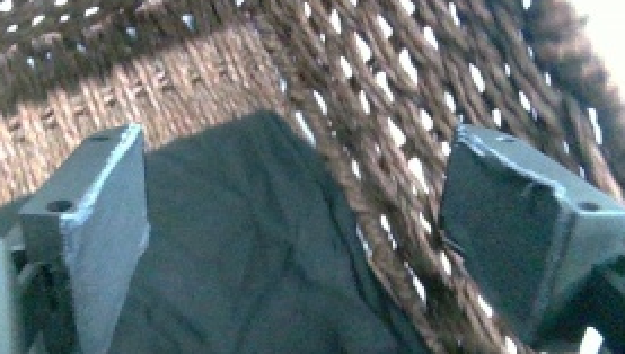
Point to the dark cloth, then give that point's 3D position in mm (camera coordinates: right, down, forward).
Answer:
(260, 316), at (-16, 43, 146)

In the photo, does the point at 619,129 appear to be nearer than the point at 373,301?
Yes

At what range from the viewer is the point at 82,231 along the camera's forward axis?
0.246 ft

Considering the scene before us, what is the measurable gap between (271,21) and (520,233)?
147mm

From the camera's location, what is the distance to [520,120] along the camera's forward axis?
117mm

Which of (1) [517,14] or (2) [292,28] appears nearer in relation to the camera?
(1) [517,14]

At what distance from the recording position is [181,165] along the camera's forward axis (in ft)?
0.532

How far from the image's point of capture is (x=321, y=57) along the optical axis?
0.571 feet

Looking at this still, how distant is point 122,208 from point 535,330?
79 millimetres

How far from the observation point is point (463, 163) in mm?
106

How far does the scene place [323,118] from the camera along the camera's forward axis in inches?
7.85

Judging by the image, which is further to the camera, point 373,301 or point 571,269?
point 373,301

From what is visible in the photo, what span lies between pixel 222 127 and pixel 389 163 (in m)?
0.060

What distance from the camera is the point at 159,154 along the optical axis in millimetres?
163

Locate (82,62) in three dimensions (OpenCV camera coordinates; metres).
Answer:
(-0.089, -0.045, 0.184)

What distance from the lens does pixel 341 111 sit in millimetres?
175

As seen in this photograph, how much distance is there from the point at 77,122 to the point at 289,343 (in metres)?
0.112

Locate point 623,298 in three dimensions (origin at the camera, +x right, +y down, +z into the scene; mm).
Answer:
(44, 17, 73)
